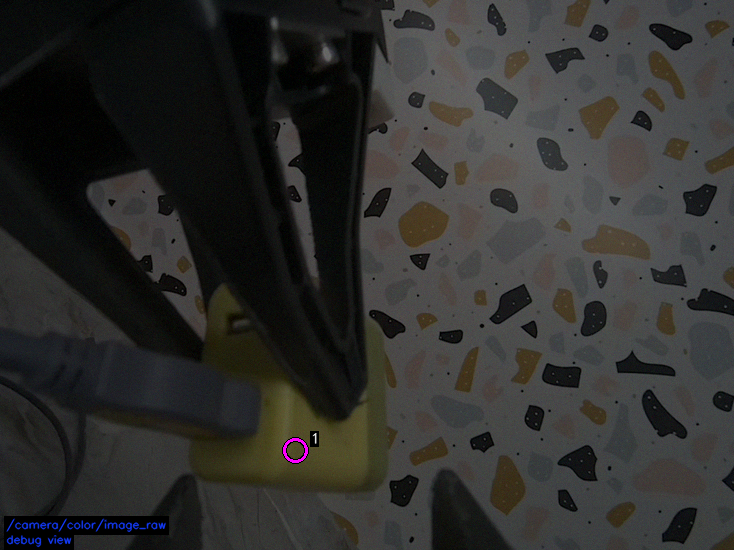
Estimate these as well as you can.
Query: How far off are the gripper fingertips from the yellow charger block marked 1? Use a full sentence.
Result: The straight-line distance between the gripper tips and the yellow charger block marked 1 is 0.017 m.
